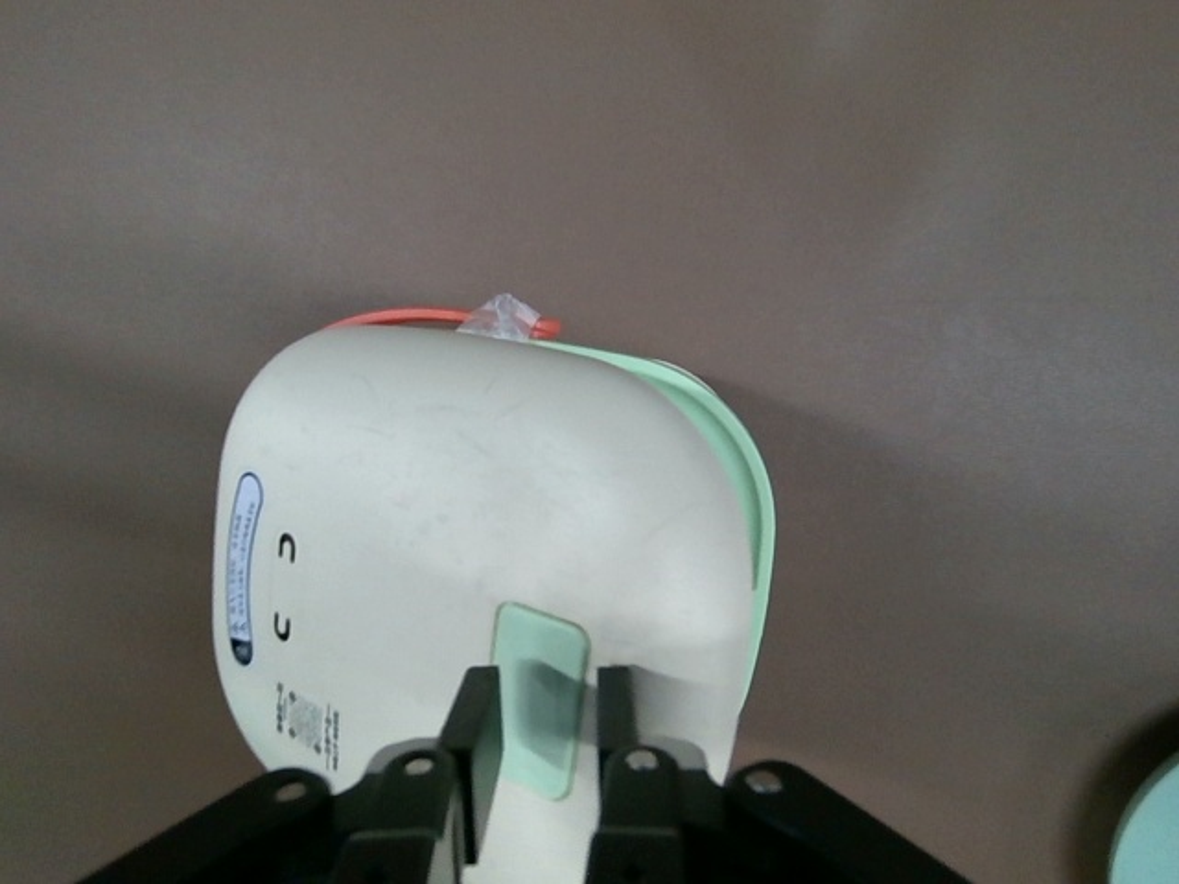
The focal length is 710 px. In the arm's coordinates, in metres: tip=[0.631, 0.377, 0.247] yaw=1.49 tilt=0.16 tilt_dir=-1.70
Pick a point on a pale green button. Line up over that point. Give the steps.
Pale green button: pixel (540, 645)
Spot straight below the gripper: (553, 687)
Error right in the image ≈ -0.003 m
Error up in the image ≈ 0.009 m
Image right, in the arm's axes = (cos(yaw), sin(yaw)) = (cos(1.49), sin(1.49)) = (0.081, 0.997)
Image up, in the arm's axes = (-sin(yaw), cos(yaw)) = (-0.997, 0.081)
Move = error right × image right + error up × image up = -0.003 × (0.081, 0.997) + 0.009 × (-0.997, 0.081) = (-0.009, -0.002) m
Goal = tip + move = (0.631, 0.377) + (-0.009, -0.002) = (0.622, 0.375) m
Distance to move = √((-0.009)² + (-0.002)²) = 0.009 m
Already lined up (within 0.02 m)? 0.009 < 0.02, so yes
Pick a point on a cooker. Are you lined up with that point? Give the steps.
Cooker: pixel (461, 516)
Spot straight below the gripper: (553, 687)
Error right in the image ≈ -0.024 m
Error up in the image ≈ 0.034 m
Image right, in the arm's axes = (cos(yaw), sin(yaw)) = (cos(1.49), sin(1.49)) = (0.081, 0.997)
Image up, in the arm's axes = (-sin(yaw), cos(yaw)) = (-0.997, 0.081)
Move = error right × image right + error up × image up = -0.024 × (0.081, 0.997) + 0.034 × (-0.997, 0.081) = (-0.036, -0.021) m
Goal = tip + move = (0.631, 0.377) + (-0.036, -0.021) = (0.595, 0.356) m
Distance to move = √((-0.036)² + (-0.021)²) = 0.042 m
Lined up (within 0.02 m)? 0.042 ≥ 0.02, so no
